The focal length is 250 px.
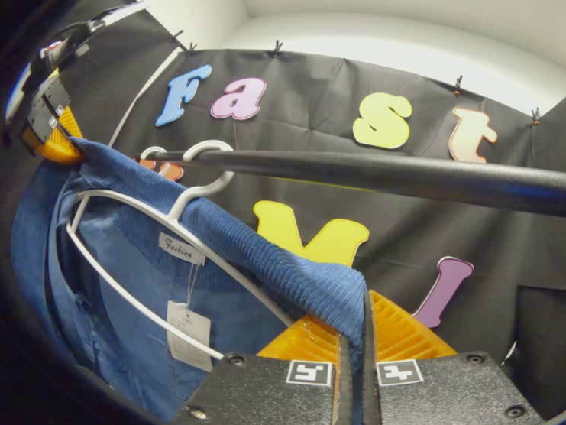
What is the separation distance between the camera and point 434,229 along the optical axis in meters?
0.60

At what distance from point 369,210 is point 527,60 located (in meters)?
2.31

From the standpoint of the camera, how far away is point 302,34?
1590 mm

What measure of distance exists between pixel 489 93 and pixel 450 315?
1.05 m

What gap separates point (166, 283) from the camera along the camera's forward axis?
0.641 feet

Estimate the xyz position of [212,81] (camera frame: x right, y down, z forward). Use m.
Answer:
(-0.363, -0.636, 0.931)

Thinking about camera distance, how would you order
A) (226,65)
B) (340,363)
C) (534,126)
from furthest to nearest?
(226,65), (534,126), (340,363)

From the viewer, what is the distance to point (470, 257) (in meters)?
0.56

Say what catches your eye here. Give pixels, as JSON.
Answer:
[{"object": "rail", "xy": [460, 180]}, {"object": "garment", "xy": [224, 238]}, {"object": "hanger", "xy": [170, 222]}]

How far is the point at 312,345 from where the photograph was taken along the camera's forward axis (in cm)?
9.2

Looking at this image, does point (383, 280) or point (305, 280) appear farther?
point (383, 280)

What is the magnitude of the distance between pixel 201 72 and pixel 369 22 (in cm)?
162.1

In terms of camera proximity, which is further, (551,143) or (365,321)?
(551,143)

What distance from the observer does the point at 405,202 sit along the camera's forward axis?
2.114 ft

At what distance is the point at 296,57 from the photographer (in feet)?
2.86

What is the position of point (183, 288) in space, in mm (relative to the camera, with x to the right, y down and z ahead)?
(-90, 73, 192)

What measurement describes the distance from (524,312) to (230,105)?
1.29 meters

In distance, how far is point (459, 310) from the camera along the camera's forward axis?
21.26 inches
